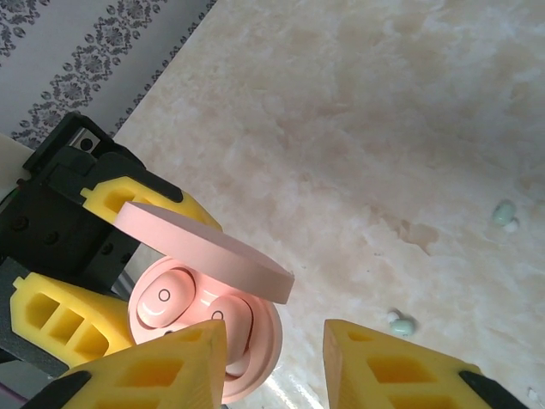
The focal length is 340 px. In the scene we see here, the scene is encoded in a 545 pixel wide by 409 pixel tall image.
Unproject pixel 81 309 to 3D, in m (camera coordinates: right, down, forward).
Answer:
(-0.069, 0.038, 0.120)

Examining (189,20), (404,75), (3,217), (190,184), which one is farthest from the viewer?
(189,20)

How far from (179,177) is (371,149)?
282mm

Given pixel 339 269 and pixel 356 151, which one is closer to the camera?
pixel 339 269

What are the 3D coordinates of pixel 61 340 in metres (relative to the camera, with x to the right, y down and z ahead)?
(-0.074, 0.048, 0.117)

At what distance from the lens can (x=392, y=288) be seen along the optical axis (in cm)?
34.3

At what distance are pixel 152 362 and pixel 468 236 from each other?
33.9cm

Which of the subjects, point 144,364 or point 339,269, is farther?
point 339,269

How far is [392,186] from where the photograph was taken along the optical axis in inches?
14.80

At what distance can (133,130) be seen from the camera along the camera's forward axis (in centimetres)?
59.4

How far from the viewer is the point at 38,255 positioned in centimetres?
14.3

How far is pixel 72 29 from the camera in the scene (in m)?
0.542

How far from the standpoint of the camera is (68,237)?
0.499 ft

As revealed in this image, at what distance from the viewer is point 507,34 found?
375 mm

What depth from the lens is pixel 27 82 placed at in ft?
1.761

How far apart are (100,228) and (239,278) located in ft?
0.368

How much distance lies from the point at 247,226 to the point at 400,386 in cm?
38.2

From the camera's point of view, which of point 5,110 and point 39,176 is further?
point 5,110

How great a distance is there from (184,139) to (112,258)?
1.287 ft

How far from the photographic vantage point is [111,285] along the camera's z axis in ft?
0.561

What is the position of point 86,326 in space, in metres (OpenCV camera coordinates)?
(-0.066, 0.043, 0.118)

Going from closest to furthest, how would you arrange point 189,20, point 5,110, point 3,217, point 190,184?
point 3,217 < point 190,184 < point 5,110 < point 189,20

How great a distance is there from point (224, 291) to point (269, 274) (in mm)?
34
